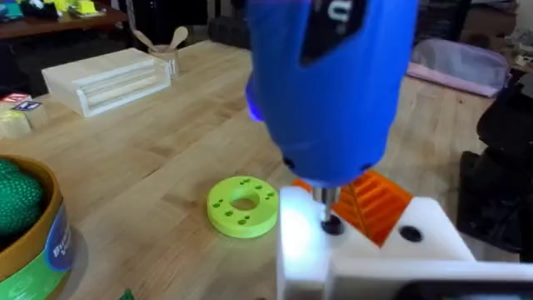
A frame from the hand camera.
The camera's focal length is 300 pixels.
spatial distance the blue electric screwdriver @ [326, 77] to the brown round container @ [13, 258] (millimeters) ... 247
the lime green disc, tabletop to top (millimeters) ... 22
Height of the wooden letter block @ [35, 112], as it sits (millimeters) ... 31
